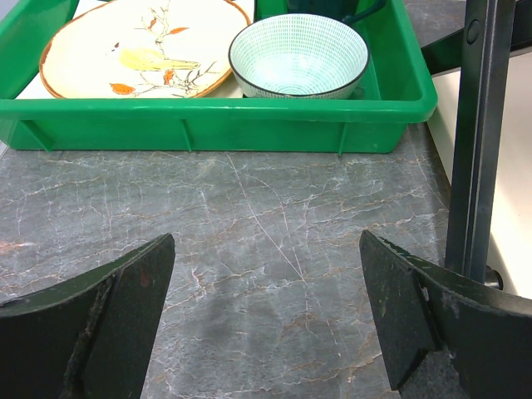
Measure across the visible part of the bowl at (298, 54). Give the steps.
Physical span ≈ 11.2 cm
Edges: (228, 52), (370, 55)
Span in pixels = √((370 - 228)² + (55 - 52)²) = 142 px
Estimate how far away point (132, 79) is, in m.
0.31
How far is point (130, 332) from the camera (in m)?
0.11
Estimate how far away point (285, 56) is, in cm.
30.4
